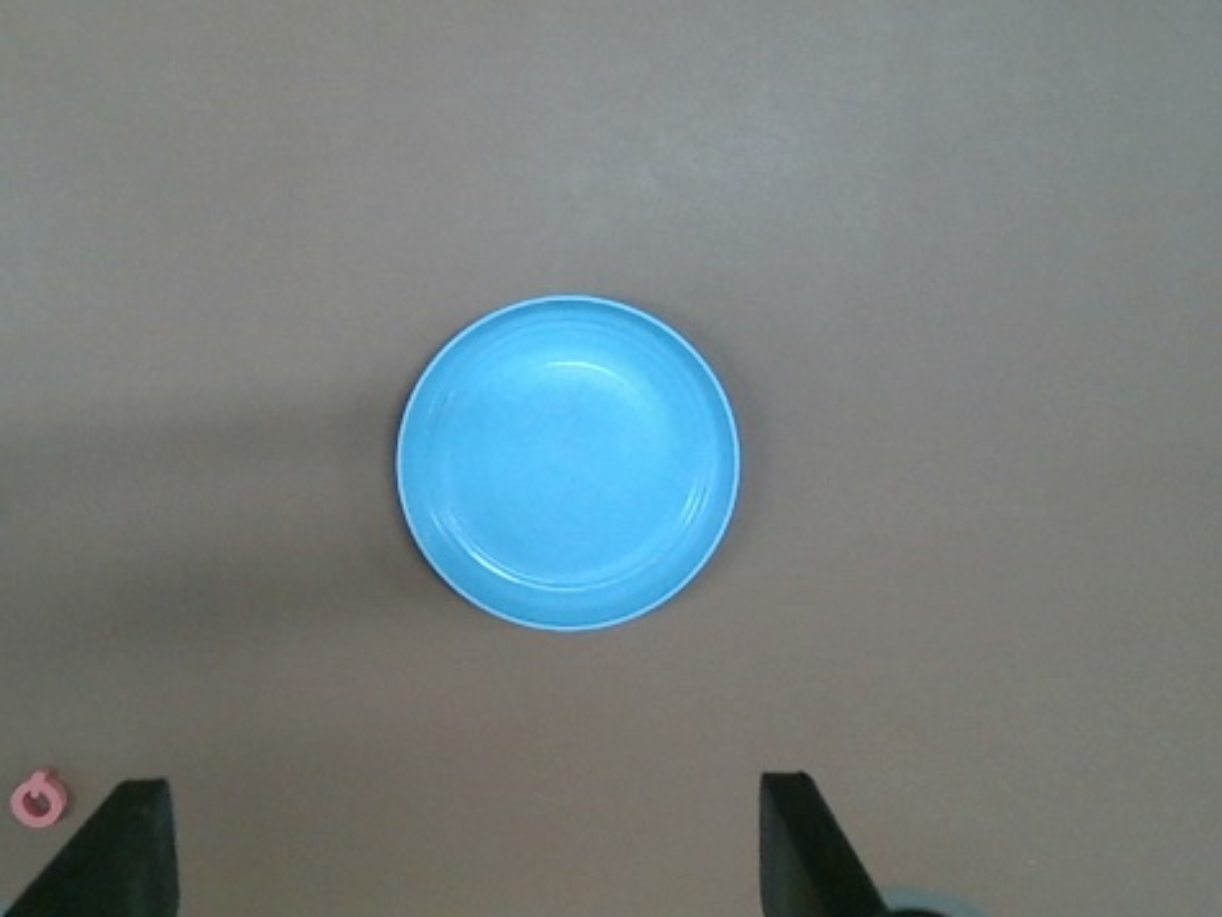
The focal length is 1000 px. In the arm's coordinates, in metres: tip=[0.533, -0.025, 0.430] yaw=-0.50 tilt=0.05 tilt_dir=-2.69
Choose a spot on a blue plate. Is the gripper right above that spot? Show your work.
Blue plate: pixel (566, 443)
Going straight down, the gripper lands at: (531, 414)
Gap right in the picture ≈ 0.020 m
Gap up in the picture ≈ -0.018 m
Picture right, in the arm's axes = (cos(yaw), sin(yaw)) = (cos(-0.50), sin(-0.50)) = (0.878, -0.479)
Picture up, in the arm's axes = (-sin(yaw), cos(yaw)) = (0.479, 0.878)
Move = gap right × picture right + gap up × picture up = 0.020 × (0.878, -0.479) + (-0.018) × (0.479, 0.878) = (0.009, -0.025) m
New position = tip + move = (0.533, -0.025) + (0.009, -0.025) = (0.542, -0.050) m
Length of the move = √(0.009² + (-0.025)²) = 0.027 m
Lined up (within 0.02 m)? 0.027 ≥ 0.02, so no
